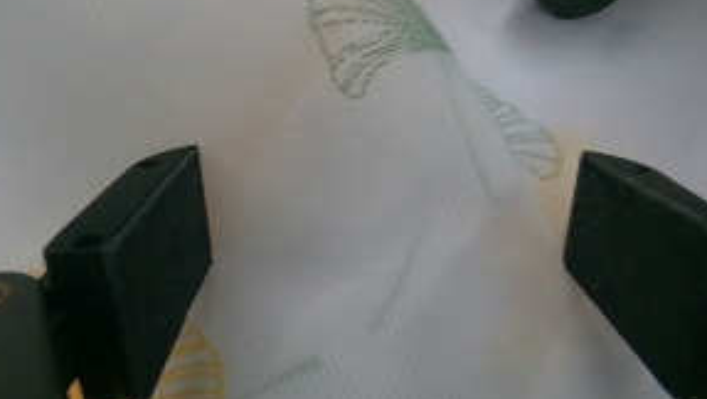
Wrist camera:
Q1. Check: point (309, 304) nearer than 200 mm to camera? (Y/N)
A1. Y

Q2. what is distance of point (668, 378) to the camera
(Unit: mm) Roughly is fine.
A2. about 74 mm

Q3. Say which is more distant from the camera: point (220, 217) or point (136, 296).
A3. point (220, 217)

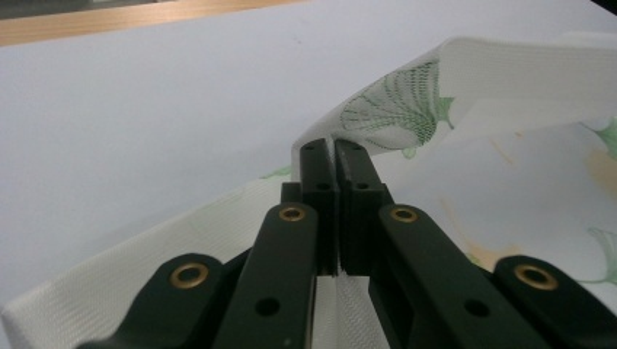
Q4. Check: point (194, 262) nearer than 100 mm to camera? (Y/N)
A4. Y

Q5. what is distance of point (168, 85) to the camera
(Unit: mm) Roughly is fine.
A5. about 199 mm

Q6. Say which is more distant from the camera: point (146, 261) or point (459, 160).
A6. point (459, 160)

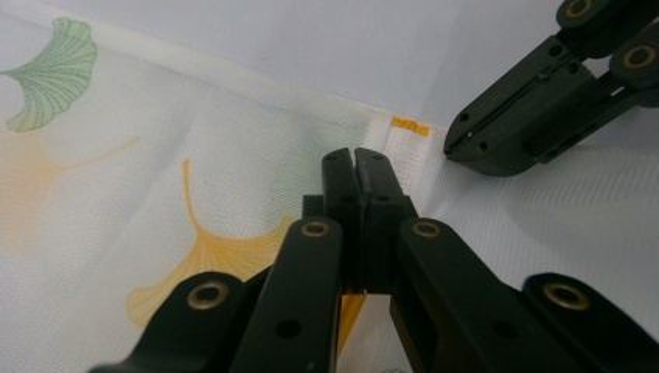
Q7. Check: point (549, 174) nearer than 70 mm to camera? (Y/N)
A7. N

Q8. what is distance of point (52, 223) to the camera
(Unit: mm) Roughly is fine.
A8. about 118 mm

